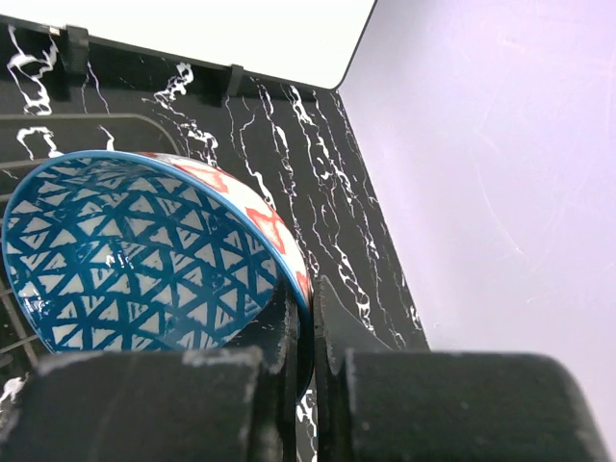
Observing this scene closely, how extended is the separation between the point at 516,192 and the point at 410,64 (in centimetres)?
22.3

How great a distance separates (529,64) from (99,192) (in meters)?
0.480

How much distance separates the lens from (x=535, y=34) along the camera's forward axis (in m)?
0.424

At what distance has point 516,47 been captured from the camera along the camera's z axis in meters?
0.438

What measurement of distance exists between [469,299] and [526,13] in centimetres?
37.8

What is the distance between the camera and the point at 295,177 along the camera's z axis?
44.5 centimetres

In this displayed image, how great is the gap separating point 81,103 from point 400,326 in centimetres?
45.4

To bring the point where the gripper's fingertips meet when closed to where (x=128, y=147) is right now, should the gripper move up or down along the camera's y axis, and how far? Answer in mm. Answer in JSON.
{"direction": "up", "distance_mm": 92}

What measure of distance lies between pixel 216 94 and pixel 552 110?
0.384 metres

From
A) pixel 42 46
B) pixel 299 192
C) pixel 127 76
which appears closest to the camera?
pixel 42 46

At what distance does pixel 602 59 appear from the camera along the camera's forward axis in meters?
0.397

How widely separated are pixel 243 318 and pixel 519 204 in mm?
446

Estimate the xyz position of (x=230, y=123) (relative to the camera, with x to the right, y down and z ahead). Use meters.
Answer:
(-0.085, -0.116, 0.392)

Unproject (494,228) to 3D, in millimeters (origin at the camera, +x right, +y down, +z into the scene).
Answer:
(251, -9, 516)

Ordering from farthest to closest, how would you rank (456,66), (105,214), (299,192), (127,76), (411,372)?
(456,66) > (299,192) > (127,76) > (105,214) > (411,372)

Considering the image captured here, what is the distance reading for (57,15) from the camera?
0.249 metres

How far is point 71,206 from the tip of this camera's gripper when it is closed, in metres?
0.100

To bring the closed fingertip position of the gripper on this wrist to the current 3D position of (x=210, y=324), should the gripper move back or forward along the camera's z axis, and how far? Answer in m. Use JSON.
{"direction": "forward", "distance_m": 0.023}

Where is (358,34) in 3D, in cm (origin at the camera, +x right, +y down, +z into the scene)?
(6.0, -25.6, 47.7)

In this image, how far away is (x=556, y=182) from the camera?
0.456m

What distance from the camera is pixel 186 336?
17.1cm

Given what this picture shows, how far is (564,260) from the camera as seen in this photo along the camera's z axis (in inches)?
18.75

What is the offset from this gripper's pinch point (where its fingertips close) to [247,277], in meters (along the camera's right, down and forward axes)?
(-0.026, -0.001, 0.013)

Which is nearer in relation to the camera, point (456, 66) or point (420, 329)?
point (456, 66)

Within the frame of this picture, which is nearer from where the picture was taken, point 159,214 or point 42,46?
point 159,214

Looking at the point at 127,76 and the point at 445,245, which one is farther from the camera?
the point at 445,245

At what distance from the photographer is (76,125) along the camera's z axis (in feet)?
0.930
